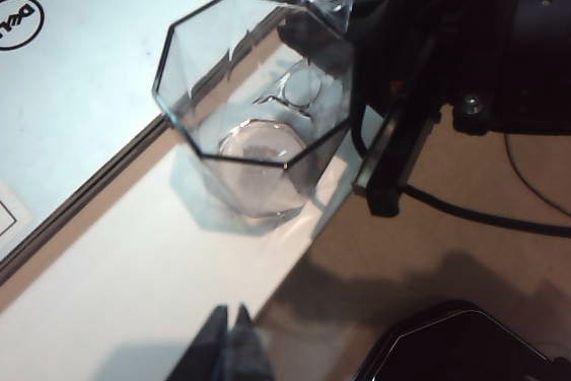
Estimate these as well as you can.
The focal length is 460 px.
How far forward until the jaws are level with the laptop at pixel column 76, row 46?

204 millimetres

Sideways adjustment for the laptop at pixel column 76, row 46?

left: 113 millimetres

